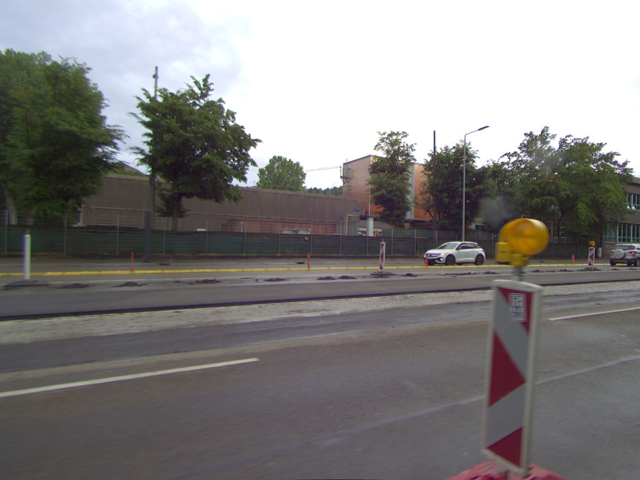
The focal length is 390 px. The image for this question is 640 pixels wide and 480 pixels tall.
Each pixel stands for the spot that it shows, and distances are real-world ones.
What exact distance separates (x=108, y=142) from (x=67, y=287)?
15086mm

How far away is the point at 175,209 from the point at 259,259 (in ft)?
21.9

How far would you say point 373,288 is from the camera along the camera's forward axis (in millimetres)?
10974

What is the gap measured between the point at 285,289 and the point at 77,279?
20.6ft

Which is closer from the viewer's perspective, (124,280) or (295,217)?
(124,280)

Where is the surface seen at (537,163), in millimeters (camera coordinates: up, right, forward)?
(9001, 26469, 46671)

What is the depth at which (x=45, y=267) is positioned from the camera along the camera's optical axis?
16372 millimetres

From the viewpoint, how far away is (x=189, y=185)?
23669mm

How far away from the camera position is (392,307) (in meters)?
8.63

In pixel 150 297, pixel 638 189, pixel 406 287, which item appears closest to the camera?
pixel 150 297

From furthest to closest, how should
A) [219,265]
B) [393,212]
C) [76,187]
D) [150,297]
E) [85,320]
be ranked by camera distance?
[393,212] > [76,187] > [219,265] > [150,297] > [85,320]

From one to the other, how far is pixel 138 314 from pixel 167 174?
816 inches

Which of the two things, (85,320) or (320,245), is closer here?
(85,320)

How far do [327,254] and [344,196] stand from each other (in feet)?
83.2

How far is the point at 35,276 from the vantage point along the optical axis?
12.5 m

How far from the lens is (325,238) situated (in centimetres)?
2992

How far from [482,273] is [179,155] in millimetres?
18920

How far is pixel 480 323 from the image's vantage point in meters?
7.03

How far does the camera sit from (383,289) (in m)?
10.8

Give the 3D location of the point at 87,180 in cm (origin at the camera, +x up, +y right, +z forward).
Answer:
(306, -1234, 2161)

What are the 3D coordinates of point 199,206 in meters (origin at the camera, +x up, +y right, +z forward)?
(3.62, -13.51, 45.31)

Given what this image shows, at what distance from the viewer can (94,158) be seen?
22349 millimetres

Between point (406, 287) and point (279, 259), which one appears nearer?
point (406, 287)
